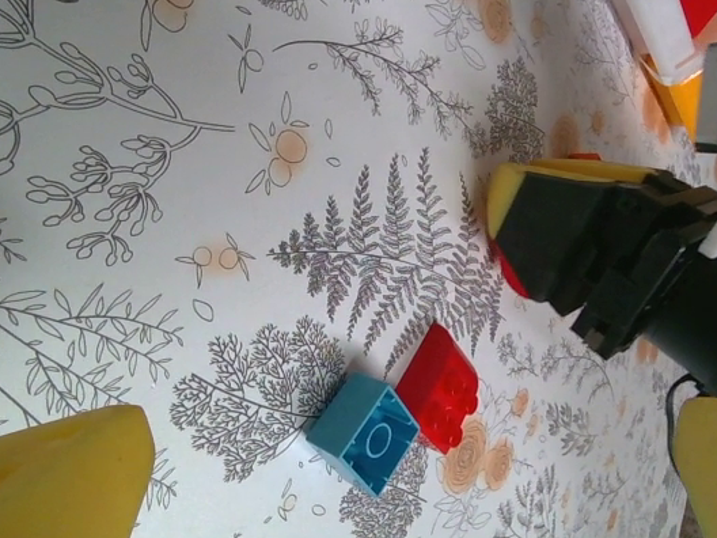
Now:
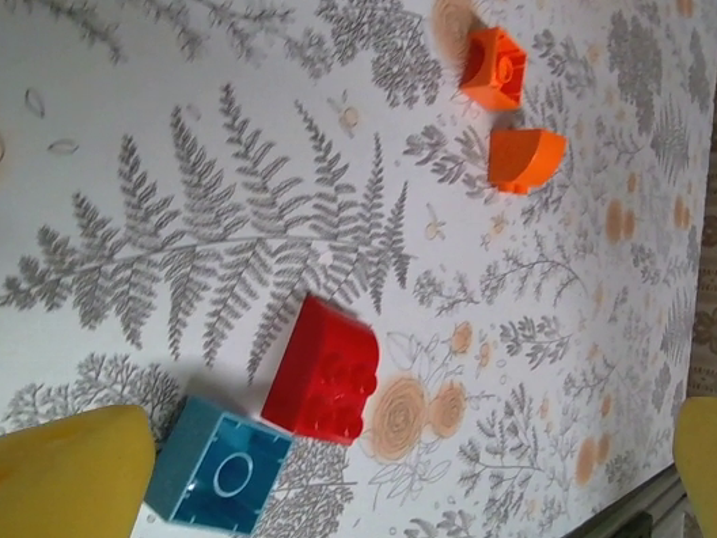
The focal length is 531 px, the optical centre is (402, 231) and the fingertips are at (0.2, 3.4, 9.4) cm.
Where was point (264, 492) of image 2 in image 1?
[393, 464]
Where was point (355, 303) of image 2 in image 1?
[460, 341]
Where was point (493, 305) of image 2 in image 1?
[547, 382]
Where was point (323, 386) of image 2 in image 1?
[442, 395]
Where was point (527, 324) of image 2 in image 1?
[567, 410]
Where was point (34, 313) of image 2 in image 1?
[287, 271]
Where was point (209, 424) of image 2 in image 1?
[376, 392]
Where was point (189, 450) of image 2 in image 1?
[356, 409]
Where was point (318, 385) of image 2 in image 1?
[438, 393]
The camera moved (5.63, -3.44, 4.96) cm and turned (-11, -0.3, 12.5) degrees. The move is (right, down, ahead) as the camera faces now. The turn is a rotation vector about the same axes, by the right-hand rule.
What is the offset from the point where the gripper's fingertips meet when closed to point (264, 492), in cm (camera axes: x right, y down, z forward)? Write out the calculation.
Match in image 1: (393, 464)
Lens distortion: small
Without the rotation = (393, 464) rotated by (11, 0.3, -12.5) degrees = (433, 348)
Shift in x = 433 - 264 = 169 px
Pixels from centre = 433 - 402 = 31 px
Depth = (focal length * move right - pixels from centre * move ahead) / shift = (531 * 5.63 - 31 * 4.96) / 169 = (2989.53 - 153.76) / 169 = 2835.77 / 169 = 16.8 cm
Right of the camera = (x - centre x) * depth / focal length = (264 - 402) * 16.8 / 531 = -4.4 cm
Down from the camera = (y - centre y) * depth / focal length = (492 - 231) * 16.8 / 531 = 8.3 cm
From the fingertips = (right, down, depth) - fingertips = (-4.4, 8.3, 16.8) - (0.2, 3.4, 9.4) = (-4.6, 4.9, 7.4) cm
Between the fingers? no
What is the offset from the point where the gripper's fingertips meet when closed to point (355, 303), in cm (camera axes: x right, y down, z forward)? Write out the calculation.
Match in image 1: (460, 341)
Lens distortion: small
Without the rotation = (460, 341) rotated by (11, 0.3, -12.5) degrees = (473, 223)
Shift in x = 473 - 355 = 118 px
Pixels from centre = 473 - 402 = 71 px
Depth = (focal length * move right - pixels from centre * move ahead) / shift = (531 * 5.63 - 71 * 4.96) / 118 = (2989.53 - 352.16) / 118 = 2637.37 / 118 = 22.4 cm
Right of the camera = (x - centre x) * depth / focal length = (355 - 402) * 22.4 / 531 = -2.0 cm
Down from the camera = (y - centre y) * depth / focal length = (303 - 231) * 22.4 / 531 = 3.0 cm
From the fingertips = (right, down, depth) - fingertips = (-2.0, 3.0, 22.4) - (0.2, 3.4, 9.4) = (-2.2, -0.4, 13.0) cm
Between the fingers? no
